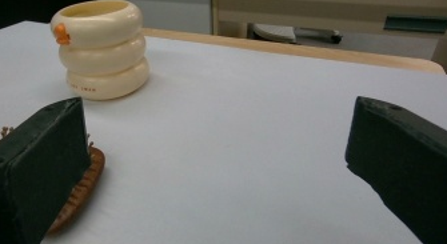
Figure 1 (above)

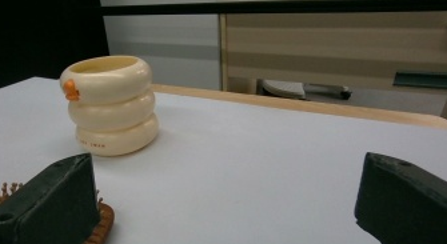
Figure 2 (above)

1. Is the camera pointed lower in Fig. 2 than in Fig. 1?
no
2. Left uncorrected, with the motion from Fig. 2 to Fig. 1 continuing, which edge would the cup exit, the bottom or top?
top
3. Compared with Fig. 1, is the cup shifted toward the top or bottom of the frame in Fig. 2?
bottom
